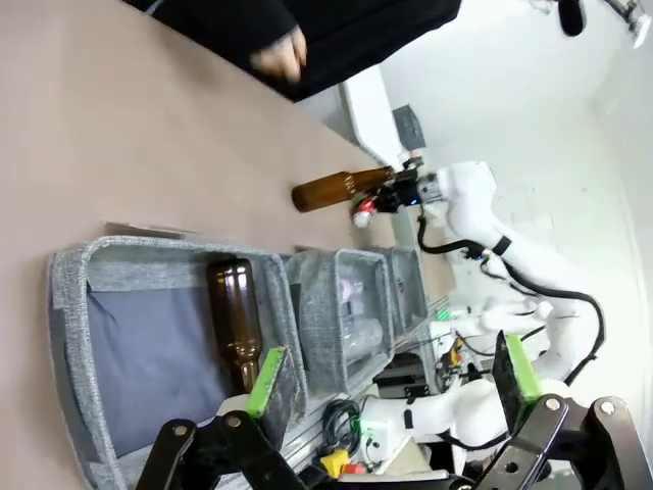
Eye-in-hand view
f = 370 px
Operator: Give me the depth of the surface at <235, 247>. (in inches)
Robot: About 15.0 in.
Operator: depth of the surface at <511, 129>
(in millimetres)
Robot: About 3305 mm.
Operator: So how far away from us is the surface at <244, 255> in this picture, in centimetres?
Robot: About 42.7 cm.
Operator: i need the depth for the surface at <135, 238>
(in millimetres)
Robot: About 267 mm.
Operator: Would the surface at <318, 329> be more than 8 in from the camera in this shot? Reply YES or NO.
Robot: YES.
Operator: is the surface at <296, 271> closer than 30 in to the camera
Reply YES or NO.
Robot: YES.
